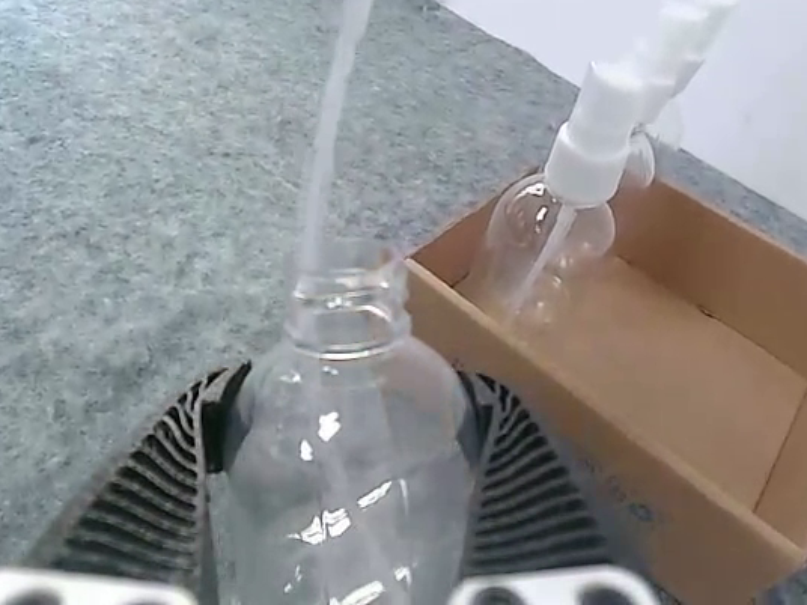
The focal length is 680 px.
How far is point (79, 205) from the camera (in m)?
0.317
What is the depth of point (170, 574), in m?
0.083
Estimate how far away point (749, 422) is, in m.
0.284
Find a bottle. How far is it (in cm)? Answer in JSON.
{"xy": [353, 438], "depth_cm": 11.3}
